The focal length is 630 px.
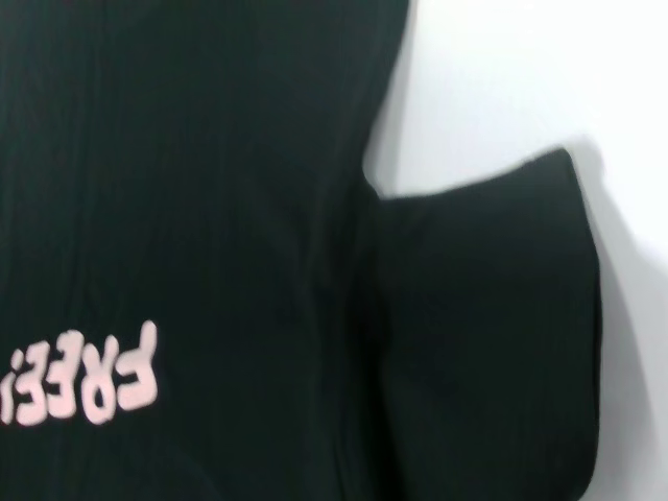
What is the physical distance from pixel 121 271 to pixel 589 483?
11.61 inches

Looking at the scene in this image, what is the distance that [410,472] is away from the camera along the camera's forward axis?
0.803 ft

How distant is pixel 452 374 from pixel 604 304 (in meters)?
0.06

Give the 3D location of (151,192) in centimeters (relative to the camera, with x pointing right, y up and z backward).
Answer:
(-11.7, 3.7, -39.3)

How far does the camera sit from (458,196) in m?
0.26

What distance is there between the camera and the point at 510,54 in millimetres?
256

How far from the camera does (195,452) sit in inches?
12.52

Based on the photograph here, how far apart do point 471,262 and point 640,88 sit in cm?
8.4

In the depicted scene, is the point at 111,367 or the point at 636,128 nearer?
the point at 636,128

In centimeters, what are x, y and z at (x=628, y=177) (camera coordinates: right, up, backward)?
(9.8, 2.5, -21.7)

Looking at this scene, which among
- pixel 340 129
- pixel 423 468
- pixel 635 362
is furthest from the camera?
pixel 340 129

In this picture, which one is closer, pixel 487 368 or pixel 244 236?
pixel 487 368

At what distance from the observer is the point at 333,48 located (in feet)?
1.05

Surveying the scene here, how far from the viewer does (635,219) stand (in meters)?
0.21

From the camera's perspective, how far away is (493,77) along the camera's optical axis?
259mm

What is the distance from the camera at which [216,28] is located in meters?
0.39

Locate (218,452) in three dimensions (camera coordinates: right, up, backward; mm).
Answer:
(-59, -97, -308)

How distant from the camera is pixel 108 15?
0.48m

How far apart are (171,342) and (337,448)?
0.419 ft

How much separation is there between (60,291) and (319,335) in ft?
0.78

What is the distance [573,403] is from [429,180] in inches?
4.16

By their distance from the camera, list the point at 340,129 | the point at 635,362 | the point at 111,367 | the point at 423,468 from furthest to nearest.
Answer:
1. the point at 111,367
2. the point at 340,129
3. the point at 423,468
4. the point at 635,362

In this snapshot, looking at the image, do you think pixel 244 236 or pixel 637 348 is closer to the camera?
pixel 637 348
